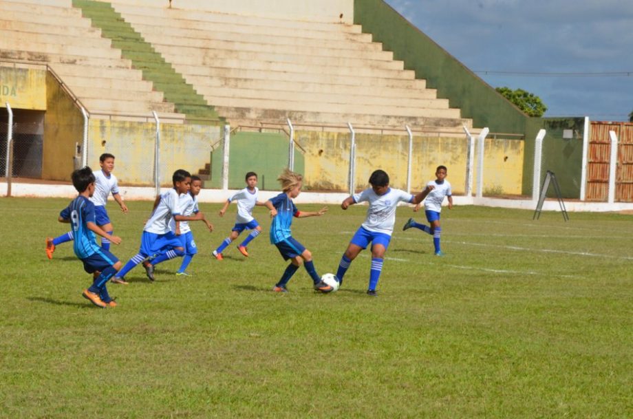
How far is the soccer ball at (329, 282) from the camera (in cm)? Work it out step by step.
Edges: (323, 274), (338, 289)
Actual size: about 25.9 cm
Size in pixels = sqrt((338 - 323)^2 + (289 - 274)^2) = 21 px
Focal length: about 1030 px
Depth = focal length * actual size / size in pixels = 1030 * 25.9 / 21 = 1270.3 cm
